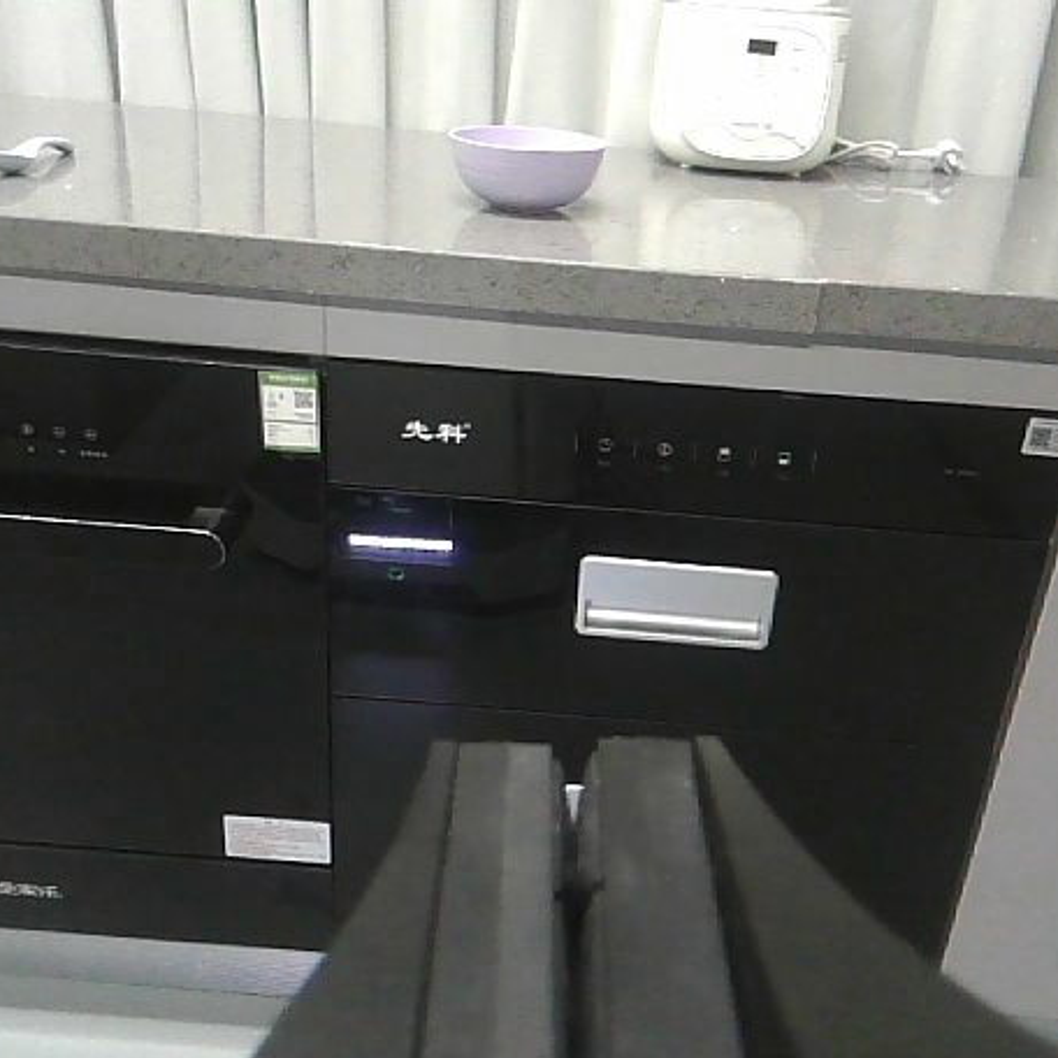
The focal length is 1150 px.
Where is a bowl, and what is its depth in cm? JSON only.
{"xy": [518, 168], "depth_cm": 93.7}
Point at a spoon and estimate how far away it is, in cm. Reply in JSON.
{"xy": [12, 161], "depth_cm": 95.5}
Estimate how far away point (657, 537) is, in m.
0.940
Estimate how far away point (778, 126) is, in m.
1.218
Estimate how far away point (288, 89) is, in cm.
140.8
